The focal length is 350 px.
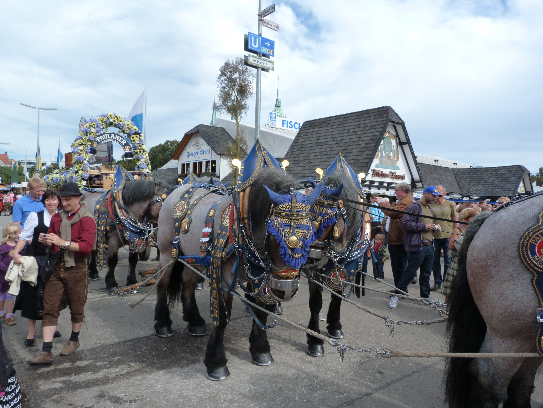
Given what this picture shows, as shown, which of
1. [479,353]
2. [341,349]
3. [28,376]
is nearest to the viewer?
[479,353]

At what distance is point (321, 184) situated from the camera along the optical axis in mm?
3293

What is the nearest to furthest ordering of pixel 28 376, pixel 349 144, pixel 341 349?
1. pixel 341 349
2. pixel 28 376
3. pixel 349 144

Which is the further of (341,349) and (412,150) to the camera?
(412,150)

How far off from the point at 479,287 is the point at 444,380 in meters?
0.91

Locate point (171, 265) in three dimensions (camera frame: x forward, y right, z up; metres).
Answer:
(4.15, -1.19, -0.73)

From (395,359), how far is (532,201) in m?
2.35

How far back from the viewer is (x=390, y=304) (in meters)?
5.43

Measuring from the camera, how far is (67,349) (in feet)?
11.5

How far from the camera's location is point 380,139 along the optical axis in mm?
14977

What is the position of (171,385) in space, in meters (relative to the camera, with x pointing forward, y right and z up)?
(3.00, -0.86, -1.57)

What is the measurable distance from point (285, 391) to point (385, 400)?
2.69 ft

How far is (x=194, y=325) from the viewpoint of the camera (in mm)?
4160

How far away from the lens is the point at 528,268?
5.88ft

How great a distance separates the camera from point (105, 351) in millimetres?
3648

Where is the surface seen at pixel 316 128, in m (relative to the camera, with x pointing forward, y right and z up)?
(18.14, 2.37, 3.93)

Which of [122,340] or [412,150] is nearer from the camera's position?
[122,340]

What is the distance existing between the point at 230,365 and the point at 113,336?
1603 millimetres

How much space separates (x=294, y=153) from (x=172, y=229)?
14140mm

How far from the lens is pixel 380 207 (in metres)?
2.88

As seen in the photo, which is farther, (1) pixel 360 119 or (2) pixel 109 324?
(1) pixel 360 119

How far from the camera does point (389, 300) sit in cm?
589

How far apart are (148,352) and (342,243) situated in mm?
2380
